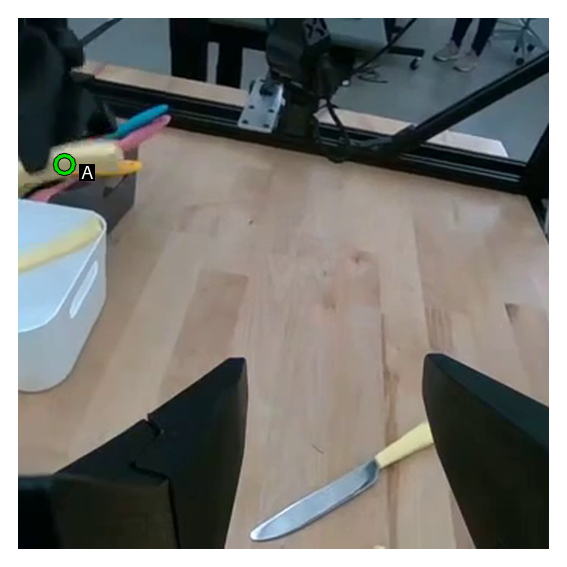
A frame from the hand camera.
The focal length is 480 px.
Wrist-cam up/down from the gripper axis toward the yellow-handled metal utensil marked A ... up
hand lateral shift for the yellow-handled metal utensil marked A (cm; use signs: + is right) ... -14.4
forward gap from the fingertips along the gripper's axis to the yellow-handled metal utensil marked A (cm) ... 19.6
